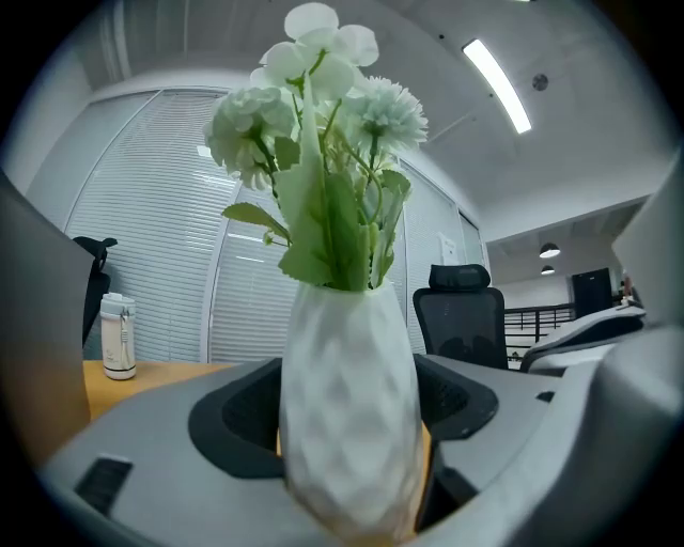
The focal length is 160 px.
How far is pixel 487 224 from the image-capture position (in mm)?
2111

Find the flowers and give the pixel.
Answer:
(321, 138)

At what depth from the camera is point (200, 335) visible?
487 mm

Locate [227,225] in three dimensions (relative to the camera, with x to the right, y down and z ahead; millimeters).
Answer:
(-509, -217, 594)

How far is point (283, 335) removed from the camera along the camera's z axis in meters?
0.651

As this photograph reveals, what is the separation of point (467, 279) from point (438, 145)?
2.250 meters

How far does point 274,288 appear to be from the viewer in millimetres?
665

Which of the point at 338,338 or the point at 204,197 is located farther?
the point at 204,197

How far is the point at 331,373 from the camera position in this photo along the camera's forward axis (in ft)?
0.203

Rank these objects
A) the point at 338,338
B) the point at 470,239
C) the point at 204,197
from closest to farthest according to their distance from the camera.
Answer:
the point at 338,338, the point at 204,197, the point at 470,239

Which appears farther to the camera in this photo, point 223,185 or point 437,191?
point 437,191

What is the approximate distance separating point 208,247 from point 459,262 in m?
2.013

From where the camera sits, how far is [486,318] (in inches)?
24.82

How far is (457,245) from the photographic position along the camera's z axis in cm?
155.1

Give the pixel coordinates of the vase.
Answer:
(347, 417)

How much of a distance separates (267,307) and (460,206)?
2427 mm

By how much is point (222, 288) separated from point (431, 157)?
2540 millimetres

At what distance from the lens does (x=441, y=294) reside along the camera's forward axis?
0.749 m

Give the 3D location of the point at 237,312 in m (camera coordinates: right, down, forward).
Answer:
(-0.434, 0.150, 0.580)
